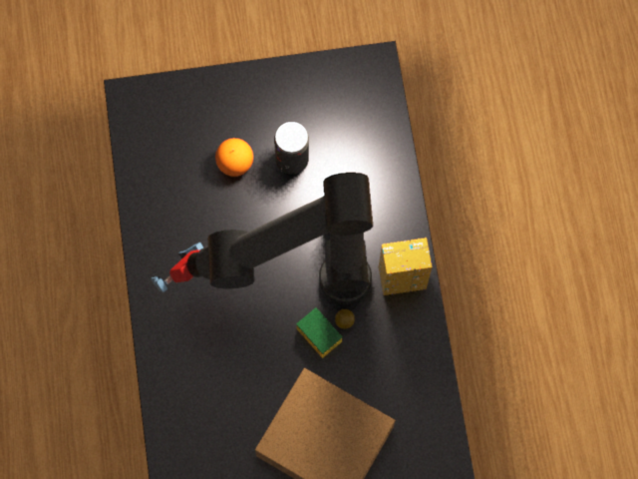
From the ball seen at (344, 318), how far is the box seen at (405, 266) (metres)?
0.19
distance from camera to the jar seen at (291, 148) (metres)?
3.20
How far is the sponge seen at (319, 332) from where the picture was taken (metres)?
3.17
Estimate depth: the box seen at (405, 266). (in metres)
3.09
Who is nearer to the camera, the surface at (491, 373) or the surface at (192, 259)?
surface at (192, 259)
